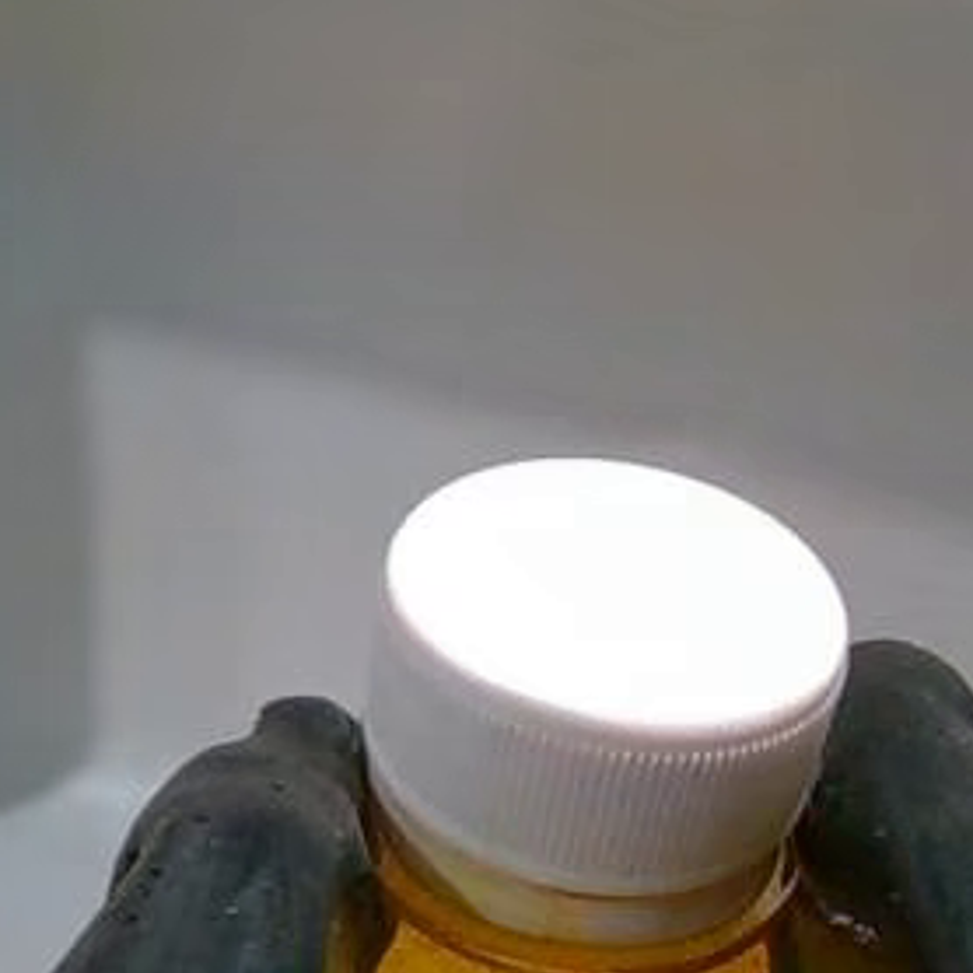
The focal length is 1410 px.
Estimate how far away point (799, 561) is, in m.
0.086
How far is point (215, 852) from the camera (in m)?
0.071
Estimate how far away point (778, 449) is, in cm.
19.4
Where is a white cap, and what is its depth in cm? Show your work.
Location: (607, 663)
Opposite edges: (372, 653), (831, 704)
Apparent size = √((831 - 372)² + (704 - 653)²) = 462 px
Actual size ≈ 2.5 cm
Depth = focal length · actual size / apparent size = 1410 · 2.5 / 462 = 7.6 cm
